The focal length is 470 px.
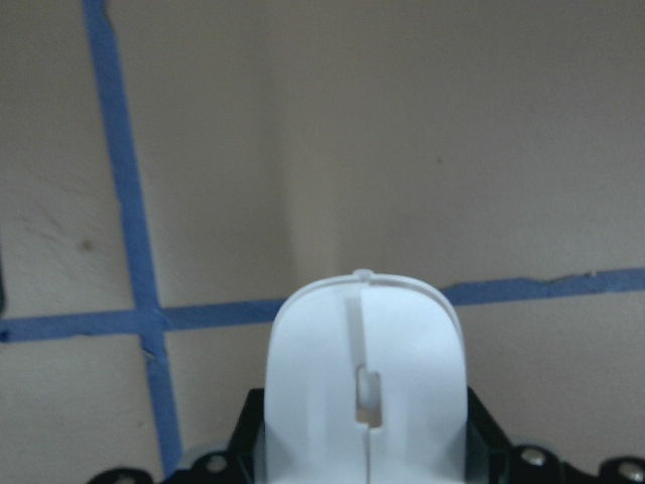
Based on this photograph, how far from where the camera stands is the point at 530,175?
0.20 meters

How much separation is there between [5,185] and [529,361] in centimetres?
23.5

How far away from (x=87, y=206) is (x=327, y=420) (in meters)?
0.13

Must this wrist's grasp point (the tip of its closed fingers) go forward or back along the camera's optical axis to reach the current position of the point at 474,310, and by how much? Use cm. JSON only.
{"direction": "forward", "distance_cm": 4.6}

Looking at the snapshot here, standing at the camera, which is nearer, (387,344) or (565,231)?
(387,344)

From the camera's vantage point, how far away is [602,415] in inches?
8.57

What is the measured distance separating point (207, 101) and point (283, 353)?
11.1 centimetres

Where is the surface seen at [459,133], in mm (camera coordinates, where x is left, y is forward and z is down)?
(-57, 197, -46)

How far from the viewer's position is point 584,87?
0.20 metres

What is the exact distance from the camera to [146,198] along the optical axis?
0.19 metres

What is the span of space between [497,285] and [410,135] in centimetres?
7.6

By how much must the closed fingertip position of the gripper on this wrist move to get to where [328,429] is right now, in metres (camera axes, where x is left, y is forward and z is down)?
(0.011, -0.026, -0.004)

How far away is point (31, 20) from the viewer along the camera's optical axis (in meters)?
0.18

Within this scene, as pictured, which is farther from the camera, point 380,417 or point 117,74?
point 117,74

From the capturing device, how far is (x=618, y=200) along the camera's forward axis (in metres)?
0.20

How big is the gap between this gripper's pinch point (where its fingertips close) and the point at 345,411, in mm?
29

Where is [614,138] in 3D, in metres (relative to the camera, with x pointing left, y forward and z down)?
(-0.125, 0.202, -0.045)

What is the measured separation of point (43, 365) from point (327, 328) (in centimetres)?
13.8

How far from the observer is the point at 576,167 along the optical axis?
20.3 cm

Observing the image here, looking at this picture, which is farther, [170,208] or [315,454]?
[170,208]

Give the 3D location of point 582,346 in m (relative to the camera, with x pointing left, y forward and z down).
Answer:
(-0.116, 0.211, 0.047)

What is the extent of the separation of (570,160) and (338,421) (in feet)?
0.49

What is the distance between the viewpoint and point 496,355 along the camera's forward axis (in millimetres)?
209

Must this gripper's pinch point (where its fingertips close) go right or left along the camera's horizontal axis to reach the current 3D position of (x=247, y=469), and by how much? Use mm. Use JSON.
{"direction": "left", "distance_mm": 31}

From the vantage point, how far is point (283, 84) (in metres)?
0.19
